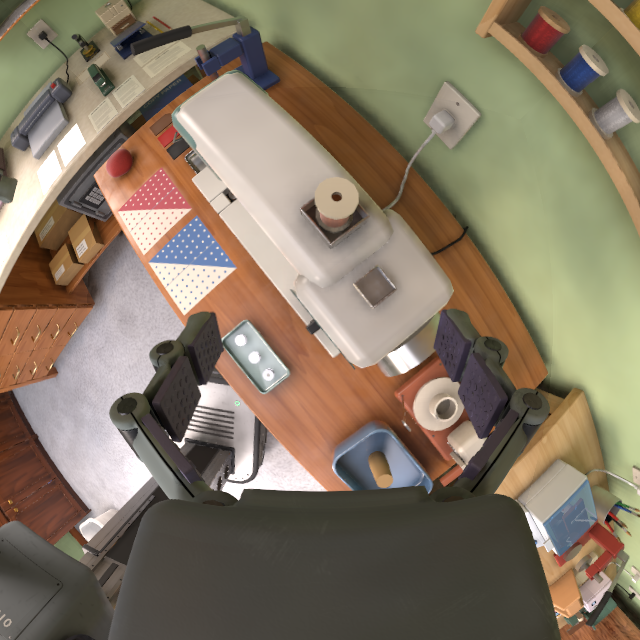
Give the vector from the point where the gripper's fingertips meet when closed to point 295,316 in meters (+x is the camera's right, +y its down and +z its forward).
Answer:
(-0.048, -0.011, 0.392)

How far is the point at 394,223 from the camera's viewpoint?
25.7 cm

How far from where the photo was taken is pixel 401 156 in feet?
1.692

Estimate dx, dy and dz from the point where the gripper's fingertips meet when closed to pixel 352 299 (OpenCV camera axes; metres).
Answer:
(0.024, -0.022, 0.121)

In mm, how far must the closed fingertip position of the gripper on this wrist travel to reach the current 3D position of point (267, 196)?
165

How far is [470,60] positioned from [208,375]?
0.431 m

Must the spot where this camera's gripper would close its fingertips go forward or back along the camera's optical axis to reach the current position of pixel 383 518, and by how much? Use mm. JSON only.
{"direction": "back", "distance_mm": 97}

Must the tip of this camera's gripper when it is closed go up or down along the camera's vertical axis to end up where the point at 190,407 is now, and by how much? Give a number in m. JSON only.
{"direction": "down", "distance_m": 0.030}

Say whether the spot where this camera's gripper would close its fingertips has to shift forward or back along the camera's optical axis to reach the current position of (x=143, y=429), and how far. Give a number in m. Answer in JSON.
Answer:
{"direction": "back", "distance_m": 0.066}

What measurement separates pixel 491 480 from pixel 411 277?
21.6 centimetres

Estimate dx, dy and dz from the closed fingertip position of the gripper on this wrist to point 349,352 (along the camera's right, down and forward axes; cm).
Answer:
(2.3, 2.5, 12.8)

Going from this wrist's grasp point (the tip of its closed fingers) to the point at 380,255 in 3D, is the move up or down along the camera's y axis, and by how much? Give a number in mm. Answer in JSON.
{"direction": "up", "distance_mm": 62}

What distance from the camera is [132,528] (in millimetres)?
513

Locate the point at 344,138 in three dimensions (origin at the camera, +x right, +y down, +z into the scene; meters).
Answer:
(0.049, -0.362, 0.514)

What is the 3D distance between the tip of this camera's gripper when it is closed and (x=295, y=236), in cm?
13.6

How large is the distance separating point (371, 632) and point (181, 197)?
645mm

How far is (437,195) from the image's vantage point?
55.3 centimetres

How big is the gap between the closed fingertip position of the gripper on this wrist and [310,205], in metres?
0.143

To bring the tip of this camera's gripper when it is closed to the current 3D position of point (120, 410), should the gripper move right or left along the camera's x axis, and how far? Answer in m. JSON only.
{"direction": "left", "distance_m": 0.068}

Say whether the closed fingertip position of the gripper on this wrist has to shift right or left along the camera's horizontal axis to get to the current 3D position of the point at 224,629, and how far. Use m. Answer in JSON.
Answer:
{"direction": "left", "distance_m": 0.018}
